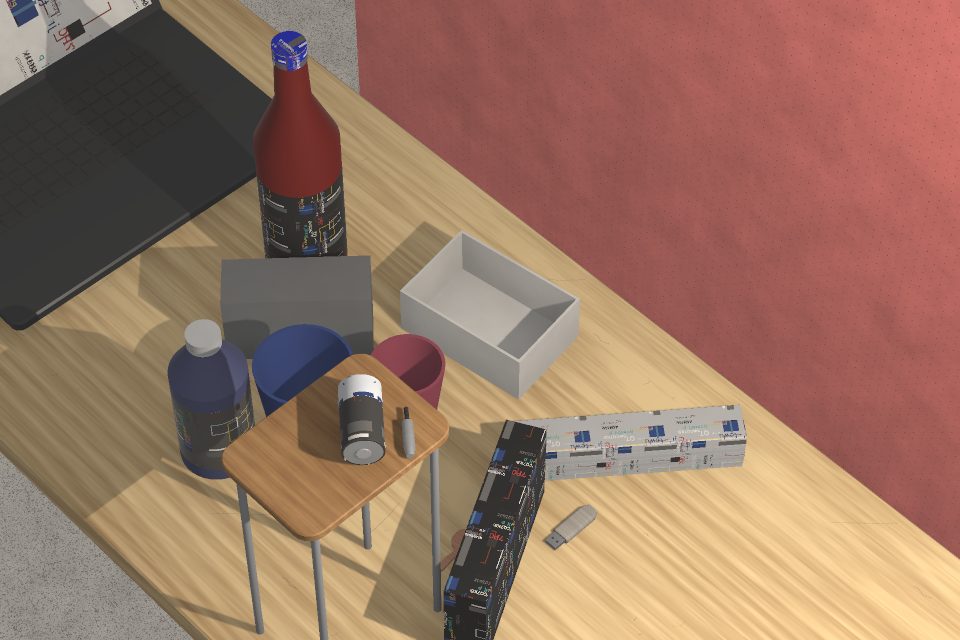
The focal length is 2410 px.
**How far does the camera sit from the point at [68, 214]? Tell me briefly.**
2.28 m.

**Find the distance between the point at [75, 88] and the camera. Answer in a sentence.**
The point at [75, 88] sits about 2.38 m away.

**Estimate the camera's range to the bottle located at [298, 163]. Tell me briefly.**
About 2.07 m.

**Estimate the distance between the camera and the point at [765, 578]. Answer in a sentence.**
The camera is 2.04 m from the point at [765, 578].

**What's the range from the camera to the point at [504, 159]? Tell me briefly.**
Somewhere near 2.78 m.

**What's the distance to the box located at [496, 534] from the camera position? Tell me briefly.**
Estimated at 1.95 m.

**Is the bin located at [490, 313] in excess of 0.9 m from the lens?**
Yes

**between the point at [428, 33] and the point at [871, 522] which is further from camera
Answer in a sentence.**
The more distant is the point at [428, 33].

